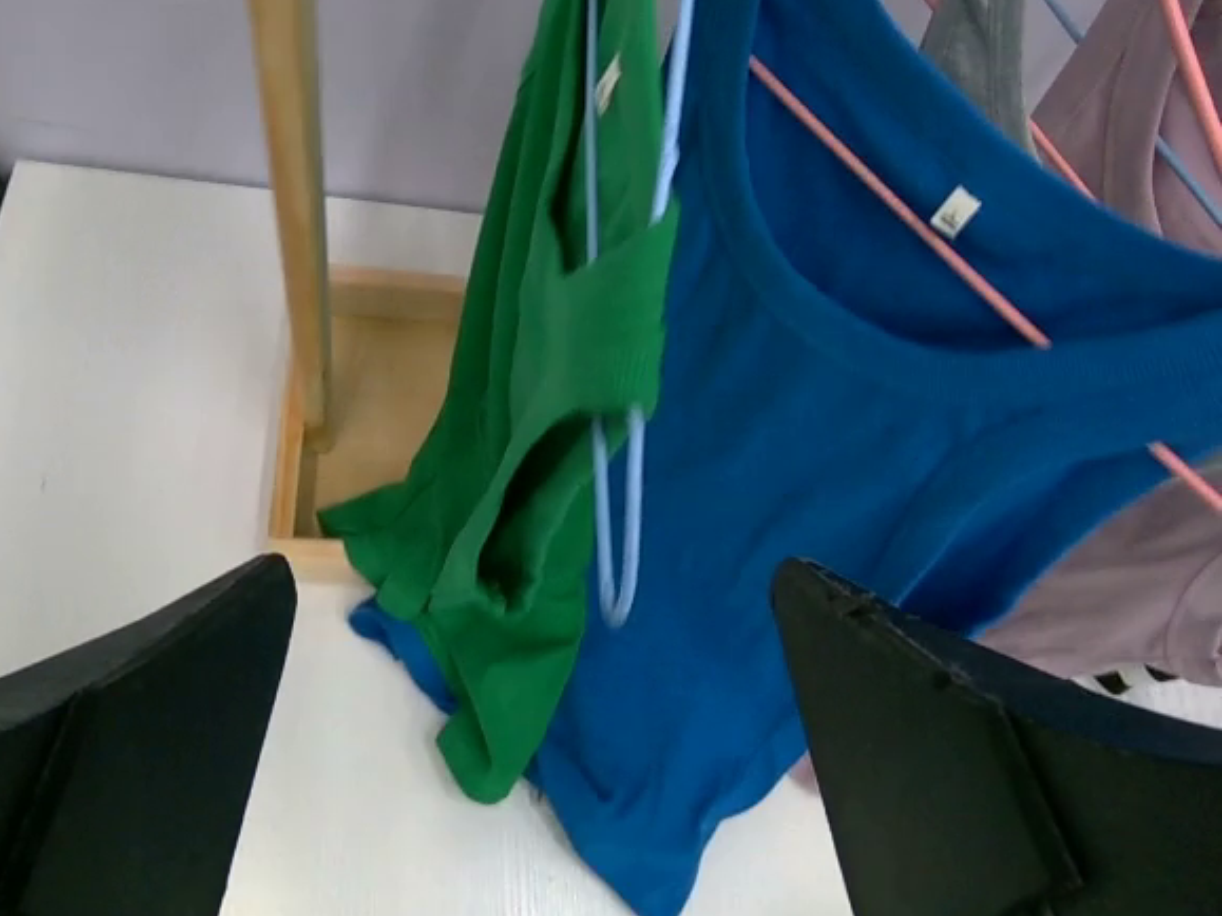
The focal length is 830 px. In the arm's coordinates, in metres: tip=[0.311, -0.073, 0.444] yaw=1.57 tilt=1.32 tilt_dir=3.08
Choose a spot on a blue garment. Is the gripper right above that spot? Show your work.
Blue garment: pixel (853, 418)
Spot straight below the gripper: (398, 782)
Offset right in the image ≈ 0.182 m
Offset up in the image ≈ 0.140 m
Image right, in the arm's axes = (cos(yaw), sin(yaw)) = (cos(1.57), sin(1.57)) = (0.001, 1.000)
Image up, in the arm's axes = (-sin(yaw), cos(yaw)) = (-1.000, 0.001)
Move = offset right * image right + offset up * image up = 0.182 * (0.001, 1.000) + 0.140 * (-1.000, 0.001) = (-0.140, 0.182) m
Target = tip + move = (0.311, -0.073) + (-0.140, 0.182) = (0.171, 0.109) m
Distance to move = sqrt((-0.140)^2 + 0.182^2) = 0.230 m
Lined up (within 0.02 m)? 0.230 >= 0.02, so no
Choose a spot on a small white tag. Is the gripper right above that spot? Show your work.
Small white tag: pixel (961, 205)
Spot straight below the gripper: (398, 782)
Offset right in the image ≈ 0.173 m
Offset up in the image ≈ 0.177 m
Image right, in the arm's axes = (cos(yaw), sin(yaw)) = (cos(1.57), sin(1.57)) = (0.001, 1.000)
Image up, in the arm's axes = (-sin(yaw), cos(yaw)) = (-1.000, 0.001)
Move = offset right * image right + offset up * image up = 0.173 * (0.001, 1.000) + 0.177 * (-1.000, 0.001) = (-0.177, 0.173) m
Target = tip + move = (0.311, -0.073) + (-0.177, 0.173) = (0.134, 0.100) m
Distance to move = sqrt((-0.177)^2 + 0.173^2) = 0.248 m
Lined up (within 0.02 m)? 0.248 >= 0.02, so no
